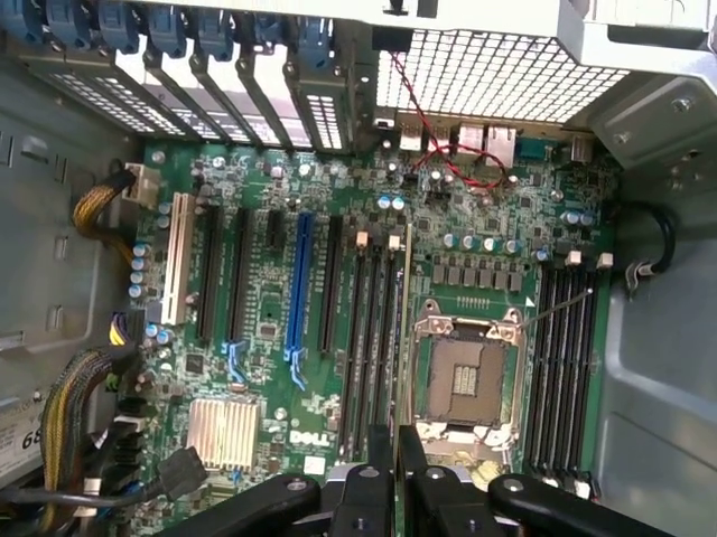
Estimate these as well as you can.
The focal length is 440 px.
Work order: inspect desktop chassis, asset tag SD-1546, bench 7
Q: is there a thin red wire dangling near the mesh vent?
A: Yes, a thin red wire hangs down by the mesh vent.
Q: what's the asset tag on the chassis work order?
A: The asset tag is SD-1546.
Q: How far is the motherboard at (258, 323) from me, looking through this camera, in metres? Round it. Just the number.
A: 0.30
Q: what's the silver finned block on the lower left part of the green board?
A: a heatsink
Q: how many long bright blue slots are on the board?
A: one
